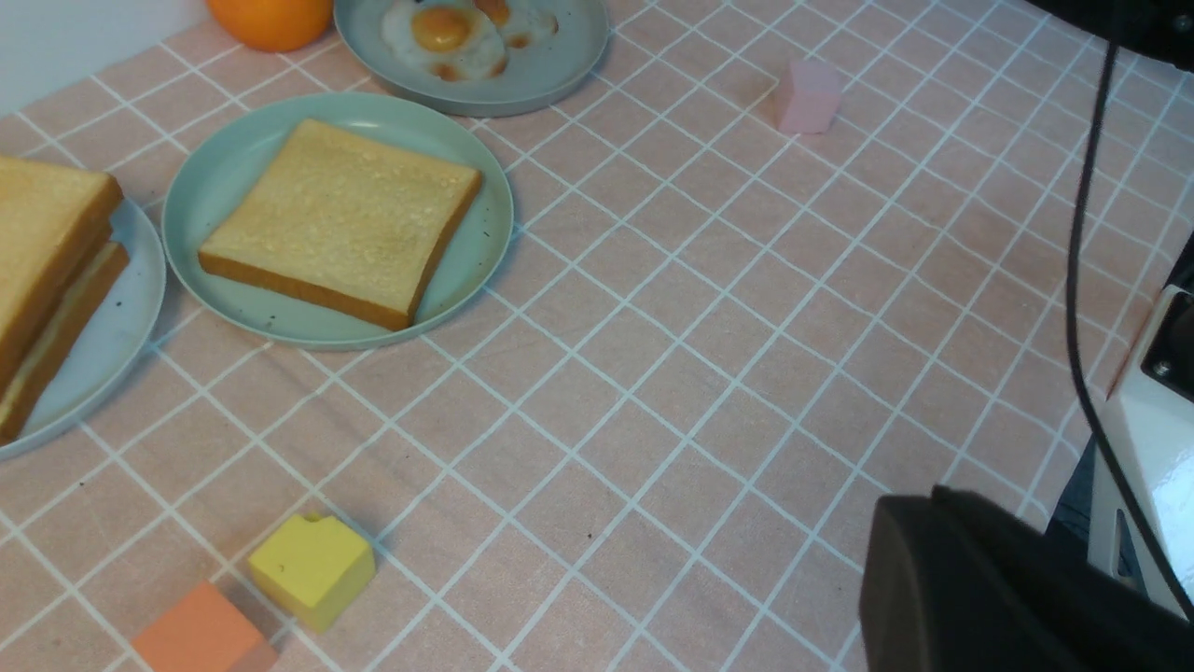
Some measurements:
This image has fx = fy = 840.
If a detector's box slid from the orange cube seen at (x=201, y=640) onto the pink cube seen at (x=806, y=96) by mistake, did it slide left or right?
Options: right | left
right
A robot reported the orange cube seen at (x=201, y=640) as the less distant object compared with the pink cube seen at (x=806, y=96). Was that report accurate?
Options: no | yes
yes
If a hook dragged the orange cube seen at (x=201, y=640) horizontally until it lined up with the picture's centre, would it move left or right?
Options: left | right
right
